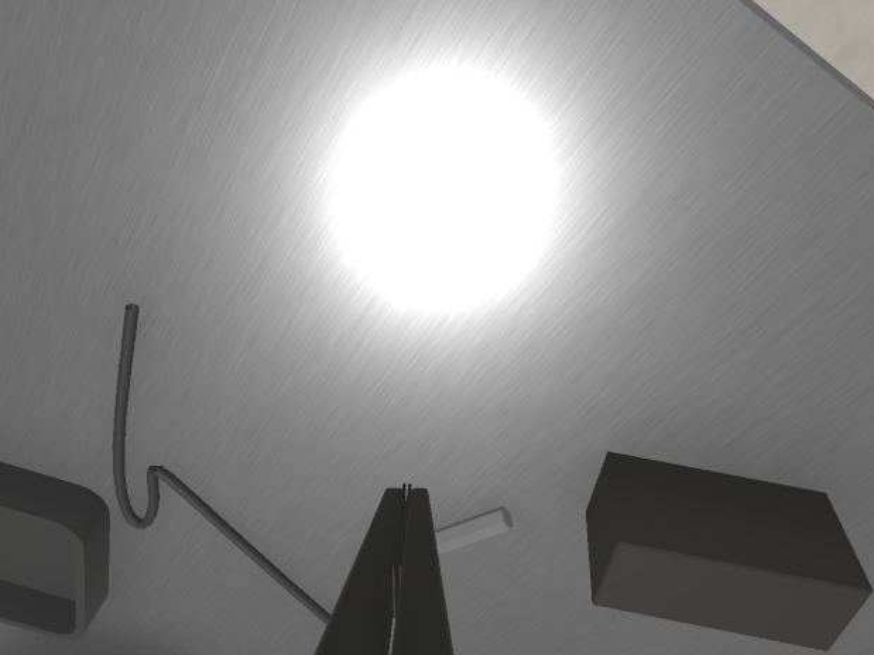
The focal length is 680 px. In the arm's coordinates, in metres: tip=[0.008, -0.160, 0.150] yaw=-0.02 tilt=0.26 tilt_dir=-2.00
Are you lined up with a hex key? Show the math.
Hex key: at (473, 530)
Spot straight below the gripper: (452, 306)
Offset right in the picture ~ 0.010 m
Offset up in the picture ~ -0.098 m
Picture right, in the arm's axes = (cos(yaw), sin(yaw)) = (cos(-0.02), sin(-0.02)) = (1.000, -0.020)
Picture up, in the arm's axes = (-sin(yaw), cos(yaw)) = (0.020, 1.000)
Move = offset right * picture right + offset up * picture up = 0.010 * (1.000, -0.020) + (-0.098) * (0.020, 1.000) = (0.008, -0.098) m
Target = tip + move = (0.008, -0.160) + (0.008, -0.098) = (0.016, -0.258) m
Length of the move = sqrt(0.008**2 + (-0.098)**2) = 0.098 m
Lined up (within 0.02 m)? 0.098 >= 0.02, so no
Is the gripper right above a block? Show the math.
Block: at (722, 552)
Spot straight below the gripper: (452, 306)
Offset right in the picture ~ 0.091 m
Offset up in the picture ~ -0.061 m
Picture right, in the arm's axes = (cos(yaw), sin(yaw)) = (cos(-0.02), sin(-0.02)) = (1.000, -0.020)
Picture up, in the arm's axes = (-sin(yaw), cos(yaw)) = (0.020, 1.000)
Move = offset right * picture right + offset up * picture up = 0.091 * (1.000, -0.020) + (-0.061) * (0.020, 1.000) = (0.090, -0.063) m
Target = tip + move = (0.008, -0.160) + (0.090, -0.063) = (0.098, -0.223) m
Length of the move = sqrt(0.090**2 + (-0.063)**2) = 0.110 m
Lined up (within 0.02 m)? 0.110 >= 0.02, so no
